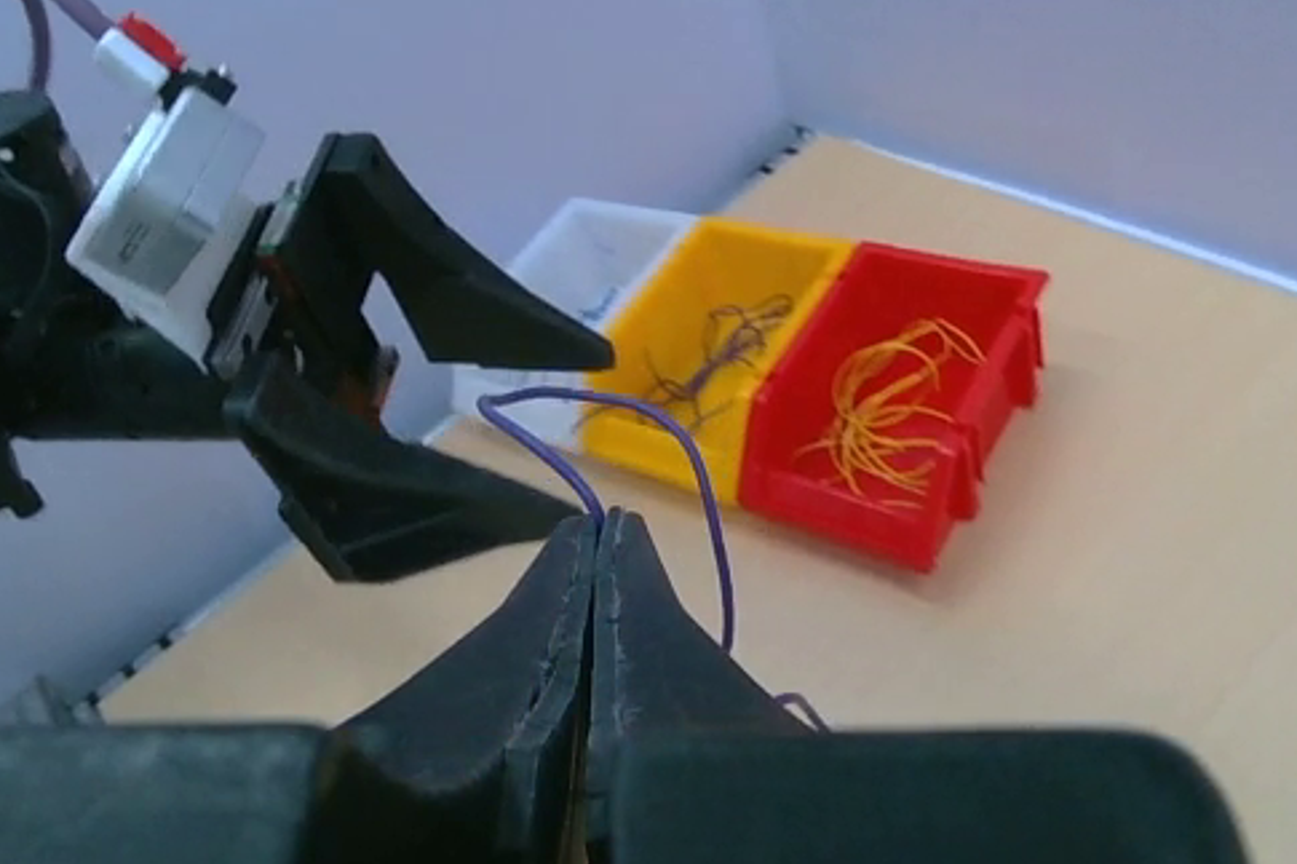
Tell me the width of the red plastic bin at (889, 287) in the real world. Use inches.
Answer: 5.1 inches
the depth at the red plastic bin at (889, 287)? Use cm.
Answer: 65.5 centimetres
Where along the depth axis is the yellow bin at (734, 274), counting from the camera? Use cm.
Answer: 73.5 centimetres
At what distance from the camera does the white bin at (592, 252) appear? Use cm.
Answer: 82.1 centimetres
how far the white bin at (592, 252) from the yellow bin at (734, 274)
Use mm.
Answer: 136 millimetres
